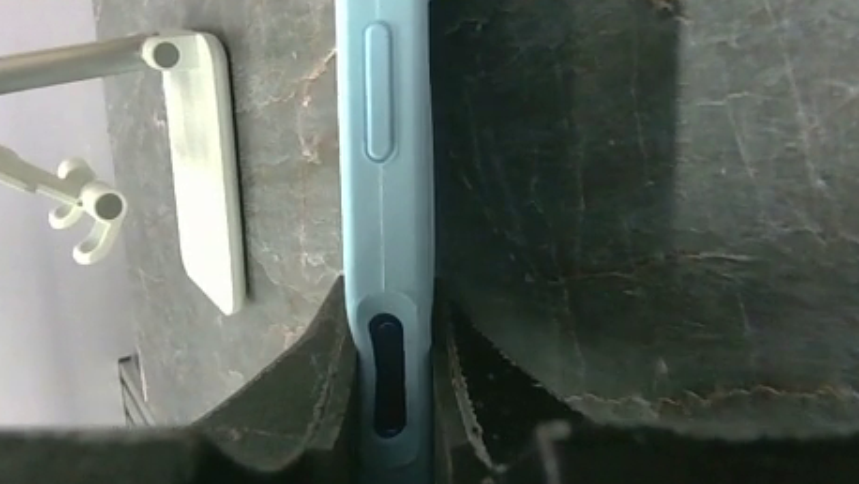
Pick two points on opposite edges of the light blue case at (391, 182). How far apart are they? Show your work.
True size: about 1.2 cm
Endpoints: (343, 184), (433, 182)
Size in the image = sqrt((433 - 343)^2 + (184 - 182)^2) = 90 px
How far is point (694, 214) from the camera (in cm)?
11.0
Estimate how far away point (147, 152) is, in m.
0.397
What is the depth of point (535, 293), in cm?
14.4
